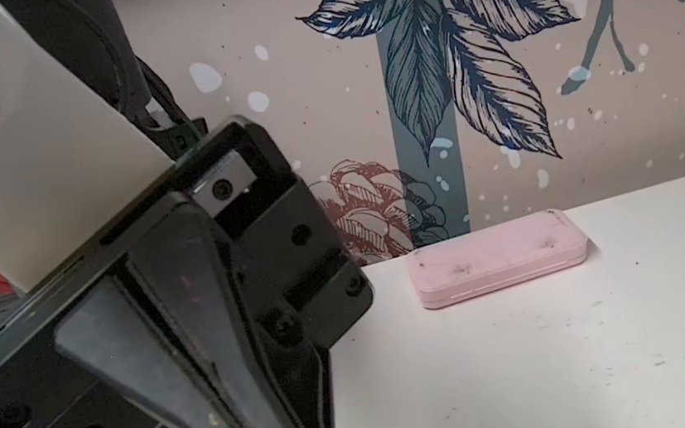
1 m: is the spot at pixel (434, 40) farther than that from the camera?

no

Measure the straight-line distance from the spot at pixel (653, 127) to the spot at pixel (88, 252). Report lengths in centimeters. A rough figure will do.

80 cm

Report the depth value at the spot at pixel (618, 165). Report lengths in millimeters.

779 mm

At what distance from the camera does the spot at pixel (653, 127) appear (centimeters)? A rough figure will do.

76 cm

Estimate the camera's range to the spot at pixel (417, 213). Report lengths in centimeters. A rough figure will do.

78 cm

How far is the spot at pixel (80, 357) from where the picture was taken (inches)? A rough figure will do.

5 in

